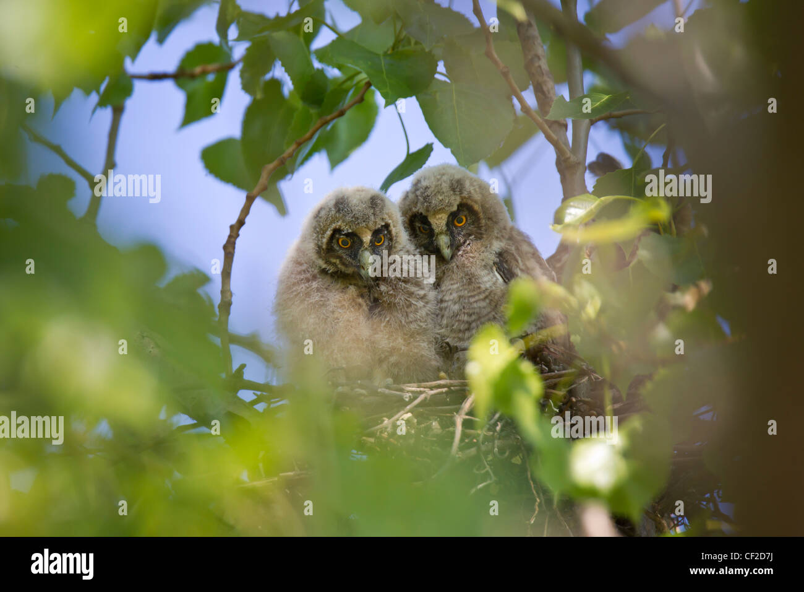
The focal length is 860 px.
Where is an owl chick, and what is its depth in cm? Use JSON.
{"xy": [469, 249], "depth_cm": 79.3}
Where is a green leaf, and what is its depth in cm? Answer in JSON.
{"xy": [385, 67], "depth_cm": 62.8}
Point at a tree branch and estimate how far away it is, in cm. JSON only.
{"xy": [244, 213], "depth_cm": 64.3}
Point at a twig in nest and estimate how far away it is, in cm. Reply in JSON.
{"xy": [401, 412], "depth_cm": 61.5}
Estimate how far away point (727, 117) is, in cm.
38.1
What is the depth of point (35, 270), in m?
0.280
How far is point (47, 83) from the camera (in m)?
0.282
